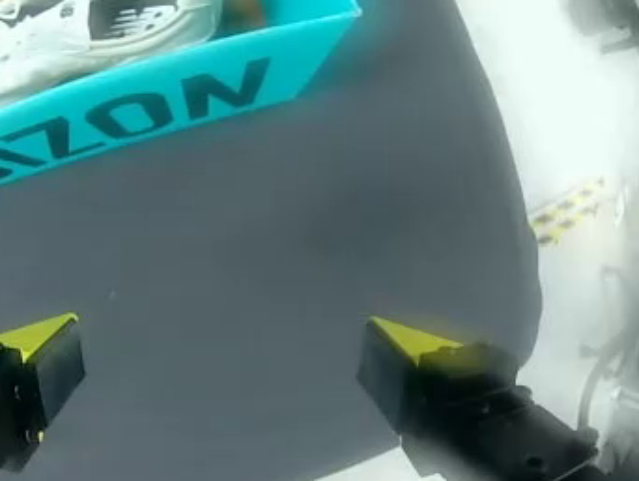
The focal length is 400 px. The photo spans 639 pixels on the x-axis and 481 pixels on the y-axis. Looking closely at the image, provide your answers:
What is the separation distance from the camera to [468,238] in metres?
0.390

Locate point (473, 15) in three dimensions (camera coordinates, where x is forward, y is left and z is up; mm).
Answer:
(1267, -646, 810)

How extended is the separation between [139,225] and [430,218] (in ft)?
0.876

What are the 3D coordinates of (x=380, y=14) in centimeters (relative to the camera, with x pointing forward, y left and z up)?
(34.6, -7.1, 21.9)

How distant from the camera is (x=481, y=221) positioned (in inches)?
15.48

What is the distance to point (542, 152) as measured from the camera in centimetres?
139.3

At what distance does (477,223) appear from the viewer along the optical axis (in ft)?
1.286

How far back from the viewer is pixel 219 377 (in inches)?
13.08

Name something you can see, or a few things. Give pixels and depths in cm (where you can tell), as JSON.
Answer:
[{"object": "teal shoebox", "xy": [90, 131]}, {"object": "pale shoe", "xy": [64, 29], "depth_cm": 18.7}]

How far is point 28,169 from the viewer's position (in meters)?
0.249

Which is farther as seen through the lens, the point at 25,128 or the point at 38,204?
the point at 38,204

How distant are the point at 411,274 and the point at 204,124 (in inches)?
9.25

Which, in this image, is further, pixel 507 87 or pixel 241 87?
pixel 507 87

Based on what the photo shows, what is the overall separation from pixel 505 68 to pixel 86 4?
1.518m

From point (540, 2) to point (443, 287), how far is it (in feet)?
5.705

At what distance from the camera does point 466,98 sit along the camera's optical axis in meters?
0.379

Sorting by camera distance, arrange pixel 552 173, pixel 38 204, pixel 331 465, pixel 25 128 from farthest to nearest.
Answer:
pixel 552 173 → pixel 331 465 → pixel 38 204 → pixel 25 128

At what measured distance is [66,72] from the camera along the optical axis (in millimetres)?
207
